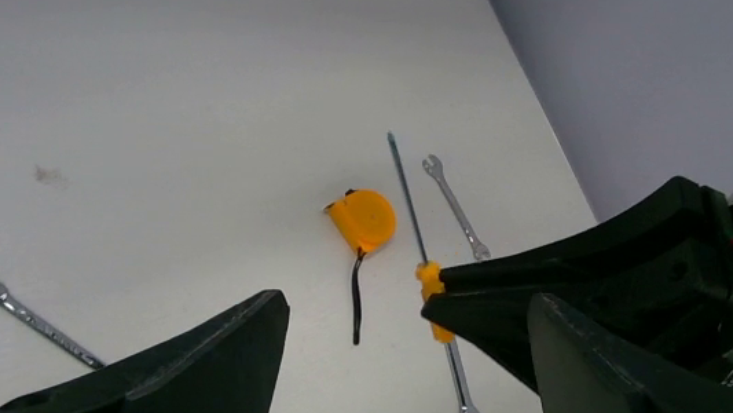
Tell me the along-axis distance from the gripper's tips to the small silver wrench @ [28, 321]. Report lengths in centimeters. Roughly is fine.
9 cm.

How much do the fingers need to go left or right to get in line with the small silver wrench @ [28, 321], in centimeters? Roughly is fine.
Left by 25 cm.

